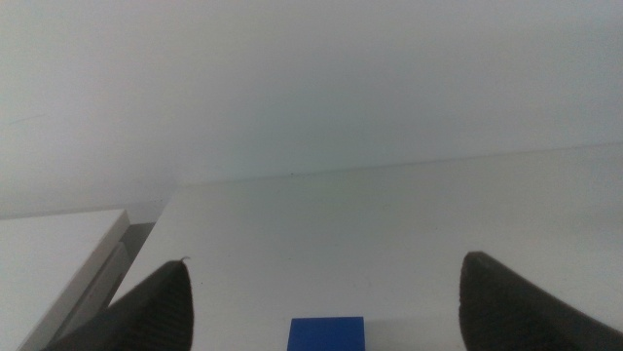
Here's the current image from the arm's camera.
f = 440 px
range to the blue cube from gripper tips: 18.7 centimeters
